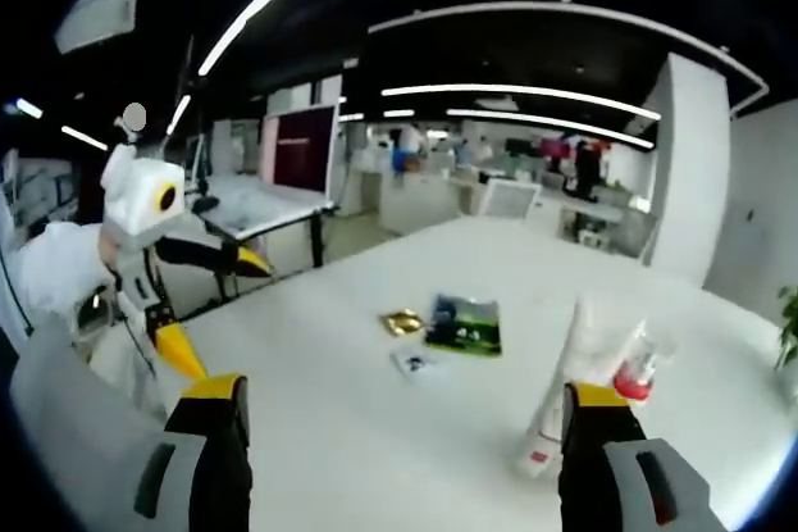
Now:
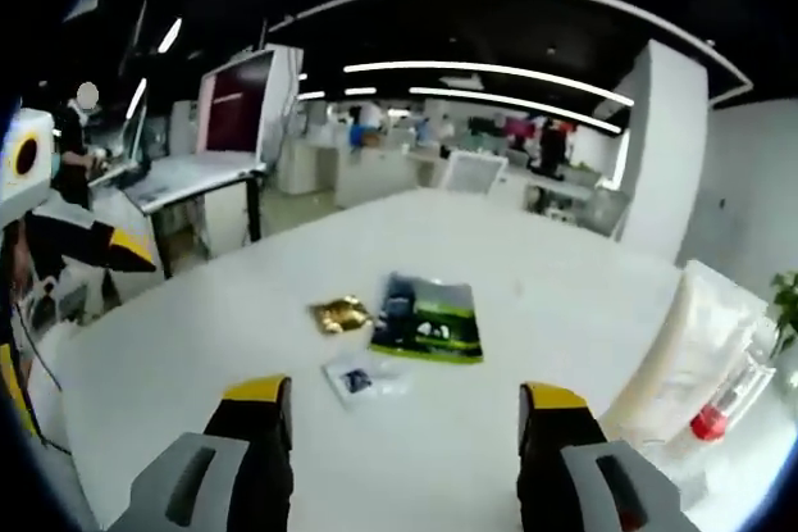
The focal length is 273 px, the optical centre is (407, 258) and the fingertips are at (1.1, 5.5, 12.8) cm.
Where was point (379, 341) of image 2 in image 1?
[430, 340]
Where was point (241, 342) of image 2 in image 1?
[329, 340]
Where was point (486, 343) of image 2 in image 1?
[506, 344]
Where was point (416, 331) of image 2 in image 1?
[456, 334]
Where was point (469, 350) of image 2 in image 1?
[493, 348]
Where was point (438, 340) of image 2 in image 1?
[471, 341]
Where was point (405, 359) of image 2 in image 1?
[448, 352]
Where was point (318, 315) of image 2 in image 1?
[385, 322]
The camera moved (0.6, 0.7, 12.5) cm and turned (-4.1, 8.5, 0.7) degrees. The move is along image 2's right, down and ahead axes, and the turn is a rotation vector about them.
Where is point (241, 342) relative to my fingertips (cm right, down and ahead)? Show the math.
Same point in image 1: (329, 340)
Lens distortion: too large to triangulate
Estimated depth: about 23.8 cm
Right of the camera: about -17.4 cm
Down from the camera: about 8.9 cm
Offset = (right, down, depth) - fingertips = (-17.4, 8.9, 23.8) - (1.1, 5.5, 12.8) = (-18.5, 3.4, 11.0) cm
Would the fingertips close on that exact spot? no
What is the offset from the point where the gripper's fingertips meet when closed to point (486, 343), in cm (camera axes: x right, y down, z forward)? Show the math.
Same point in image 1: (506, 344)
Lens distortion: too large to triangulate
Estimated depth: about 28.4 cm
Right of the camera: about 8.9 cm
Down from the camera: about 9.5 cm
Offset = (right, down, depth) - fingertips = (8.9, 9.5, 28.4) - (1.1, 5.5, 12.8) = (7.8, 4.0, 15.6) cm
Would the fingertips close on that exact spot? no
